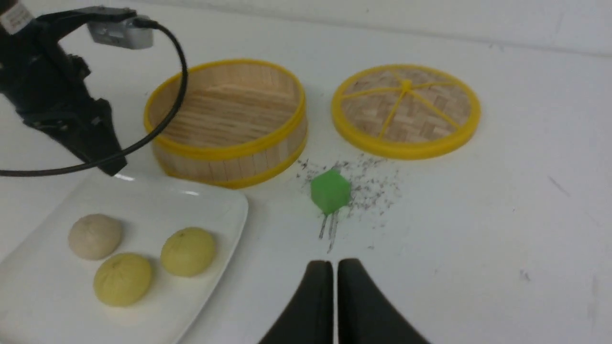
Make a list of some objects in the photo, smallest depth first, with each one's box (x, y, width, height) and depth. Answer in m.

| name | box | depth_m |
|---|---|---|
| yellow dumpling | [93, 253, 60, 54] | 0.427 |
| yellow dumpling | [161, 227, 55, 50] | 0.446 |
| white tray | [0, 172, 248, 172] | 0.457 |
| beige dumpling | [68, 214, 54, 46] | 0.472 |
| green block | [311, 169, 40, 46] | 0.510 |
| bamboo steamer basket | [144, 59, 163, 129] | 0.620 |
| bamboo steamer lid | [332, 64, 149, 96] | 0.624 |

